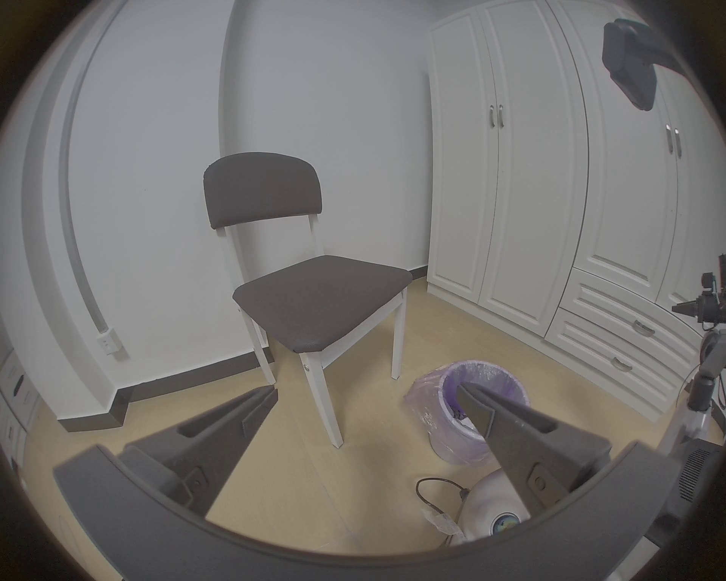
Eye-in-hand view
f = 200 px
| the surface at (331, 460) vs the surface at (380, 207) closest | The surface at (331, 460). |
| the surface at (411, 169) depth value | 1134 millimetres. |
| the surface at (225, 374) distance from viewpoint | 691 millimetres. |
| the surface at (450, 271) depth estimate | 1105 millimetres. |
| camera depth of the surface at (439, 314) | 1093 millimetres. |
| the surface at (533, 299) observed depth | 716 millimetres. |
